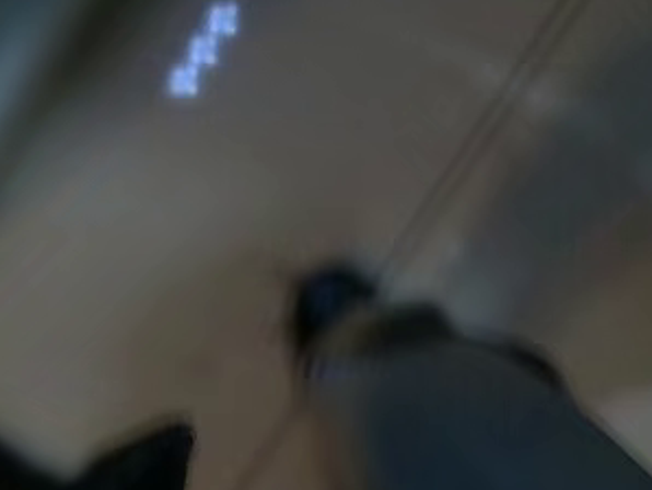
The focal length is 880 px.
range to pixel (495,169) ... 23.9 inches
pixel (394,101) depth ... 23.7 inches
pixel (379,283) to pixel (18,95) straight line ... 10.2 inches
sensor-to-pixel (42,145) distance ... 23.6 inches
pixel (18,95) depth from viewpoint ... 21.8 inches
